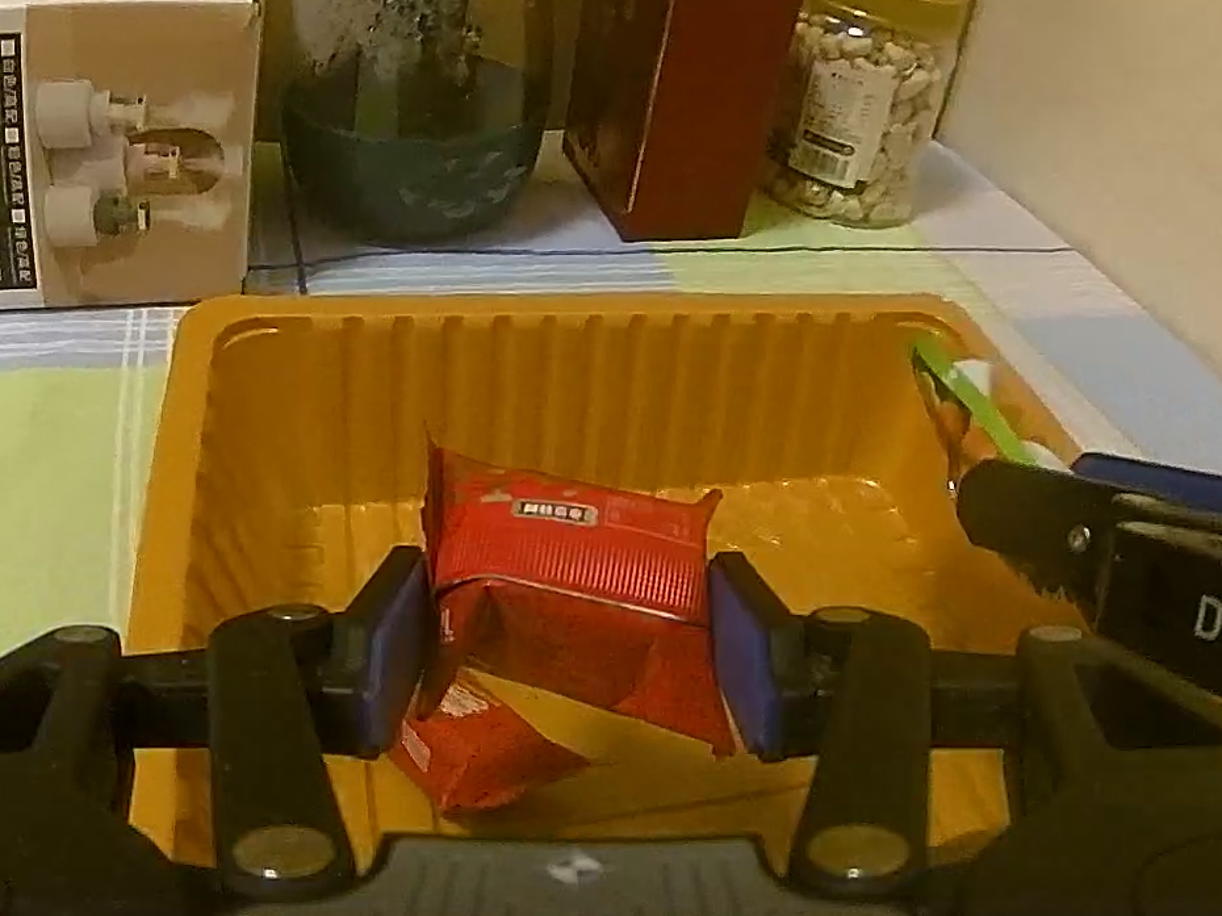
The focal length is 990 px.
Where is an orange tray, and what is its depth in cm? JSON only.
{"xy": [302, 417], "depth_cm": 29.6}
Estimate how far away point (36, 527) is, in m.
0.277
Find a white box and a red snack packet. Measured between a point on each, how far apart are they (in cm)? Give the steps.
White box: at (32, 108), depth ≈ 31.9 cm
Red snack packet: at (572, 589), depth ≈ 13.7 cm
Difference across the image ≈ 23.3 cm
Depth difference = 31.9 - 13.7 = 18.2 cm
Straight-line distance = sqrt(difference across the image^2 + depth difference^2) = sqrt(23.3^2 + 18.2^2) = 29.6 cm
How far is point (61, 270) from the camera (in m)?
0.358
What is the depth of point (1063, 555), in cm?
16.4
